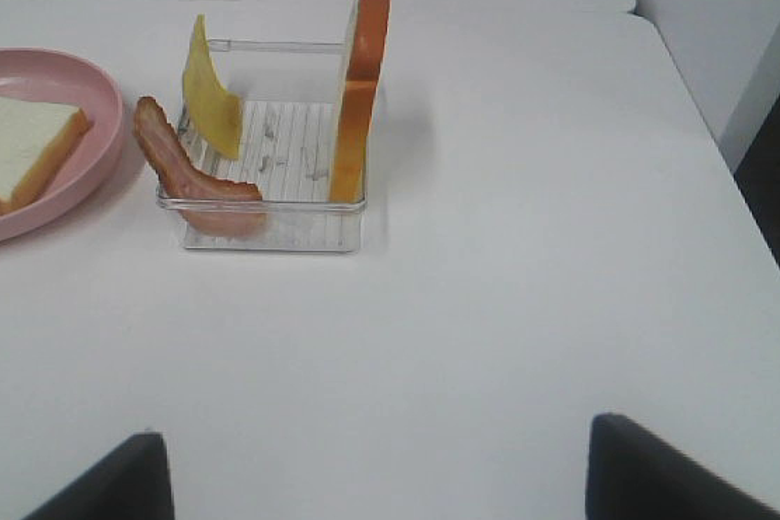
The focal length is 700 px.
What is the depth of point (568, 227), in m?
0.49
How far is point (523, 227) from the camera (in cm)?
49.1
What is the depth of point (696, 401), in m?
0.40
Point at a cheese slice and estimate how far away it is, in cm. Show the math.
Position in the image: (366, 28)
Edge pixels: (340, 89), (375, 95)
Apparent size = sqrt((375 - 340)^2 + (95 - 89)^2) = 36 px
Real size: about 2.1 cm
Distance from the camera = focal length * real size / apparent size = 700 * 2.1 / 36 = 40.8 cm
